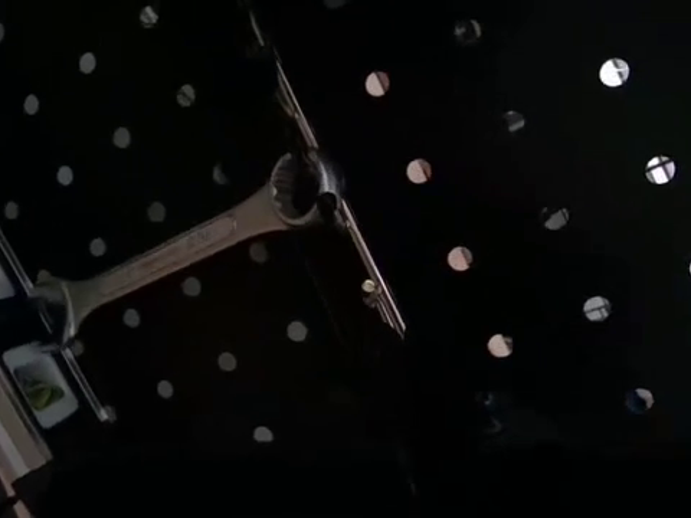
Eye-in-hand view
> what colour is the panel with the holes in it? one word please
black
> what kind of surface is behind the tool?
a dark panel with round holes
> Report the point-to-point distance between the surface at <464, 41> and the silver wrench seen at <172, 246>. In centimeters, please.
12.9 cm.
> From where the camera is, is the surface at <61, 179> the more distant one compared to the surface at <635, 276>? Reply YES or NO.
YES.
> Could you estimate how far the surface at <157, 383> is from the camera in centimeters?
19.3 cm.
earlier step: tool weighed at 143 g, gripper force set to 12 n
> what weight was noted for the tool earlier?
143 g
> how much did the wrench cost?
i can't tell what it cost from the photo.
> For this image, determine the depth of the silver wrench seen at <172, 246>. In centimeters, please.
18.4 cm.
